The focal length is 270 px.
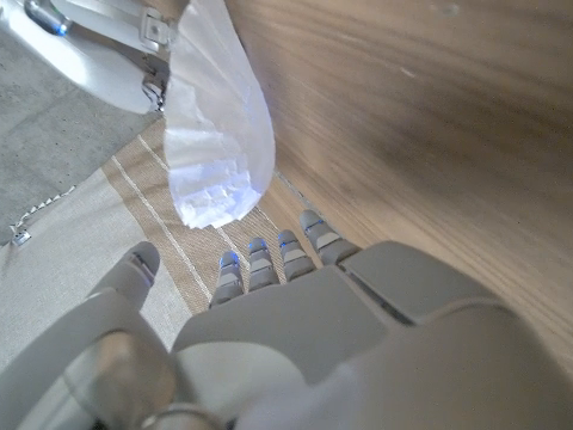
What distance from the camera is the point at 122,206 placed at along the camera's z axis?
2.434 ft

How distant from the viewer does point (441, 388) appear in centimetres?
4.8

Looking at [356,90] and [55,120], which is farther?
[55,120]

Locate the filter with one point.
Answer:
(217,135)

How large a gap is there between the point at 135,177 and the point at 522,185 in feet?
2.899

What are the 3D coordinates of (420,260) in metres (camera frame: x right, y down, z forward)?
(0.032, 0.011, 0.072)

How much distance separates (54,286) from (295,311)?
898mm

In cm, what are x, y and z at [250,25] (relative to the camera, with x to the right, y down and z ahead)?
(-2.7, -12.2, 18.8)

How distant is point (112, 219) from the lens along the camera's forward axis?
726mm

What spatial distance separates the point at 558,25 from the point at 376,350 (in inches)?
3.23

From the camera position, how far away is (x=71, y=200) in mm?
798

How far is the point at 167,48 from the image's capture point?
0.182 meters

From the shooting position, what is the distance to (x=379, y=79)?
0.127 metres

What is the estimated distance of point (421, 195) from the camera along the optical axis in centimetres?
15.0

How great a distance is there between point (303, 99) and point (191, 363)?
0.557 feet

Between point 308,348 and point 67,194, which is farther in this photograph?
point 67,194

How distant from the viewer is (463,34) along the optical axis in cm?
9.0

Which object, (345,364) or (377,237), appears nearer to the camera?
(345,364)
